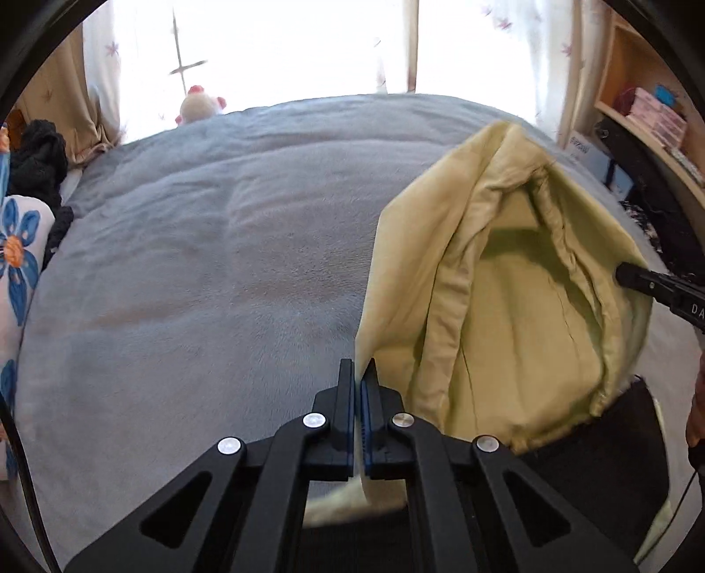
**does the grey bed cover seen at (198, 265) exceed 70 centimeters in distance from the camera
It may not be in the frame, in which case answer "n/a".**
No.

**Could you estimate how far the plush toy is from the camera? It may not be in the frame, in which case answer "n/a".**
59.7 centimeters.

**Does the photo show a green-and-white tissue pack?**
No.

